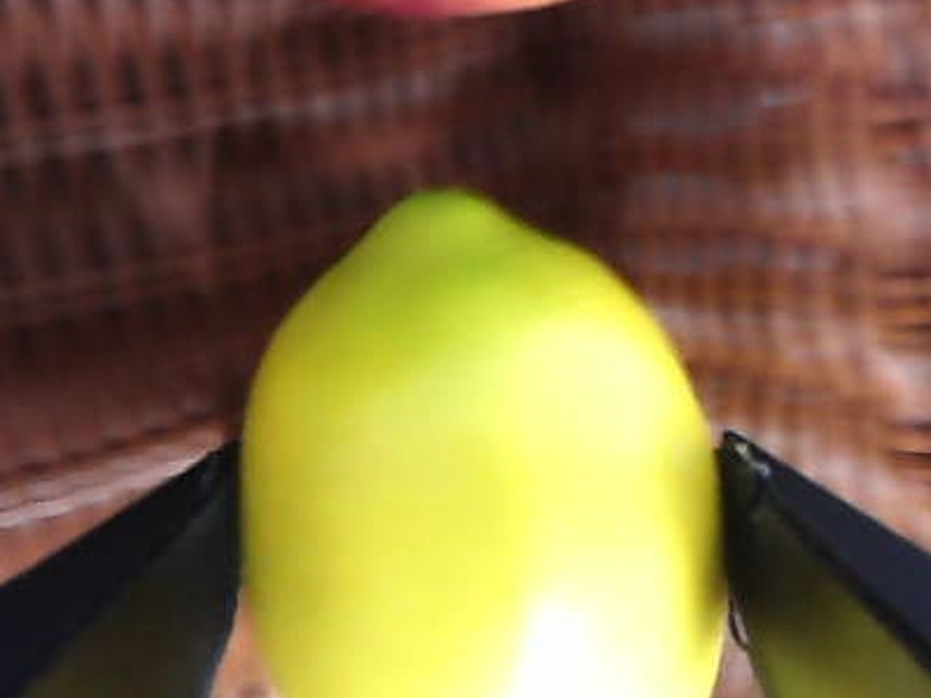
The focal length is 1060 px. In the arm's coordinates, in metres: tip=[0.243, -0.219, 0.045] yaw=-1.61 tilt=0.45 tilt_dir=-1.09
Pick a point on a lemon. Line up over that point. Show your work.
Lemon: at (479, 514)
Where the gripper would land: (483, 472)
Gap right in the picture ≈ -0.012 m
Gap up in the picture ≈ 0.007 m (as if seen from straight overhead; perspective puts the point's pixel below the landing spot)
Picture right, in the arm's axes = (cos(yaw), sin(yaw)) = (cos(-1.61), sin(-1.61)) = (-0.039, -0.999)
Picture up, in the arm's axes = (-sin(yaw), cos(yaw)) = (0.999, -0.039)
Move = gap right × picture right + gap up × picture up = -0.012 × (-0.039, -0.999) + 0.007 × (0.999, -0.039) = (0.007, 0.012) m
Target = tip + move = (0.243, -0.219) + (0.007, 0.012) = (0.250, -0.207) m
Length of the move = √(0.007² + 0.012²) = 0.014 m
Lined up to begin with (within 0.02 m)? 0.014 < 0.02, so yes
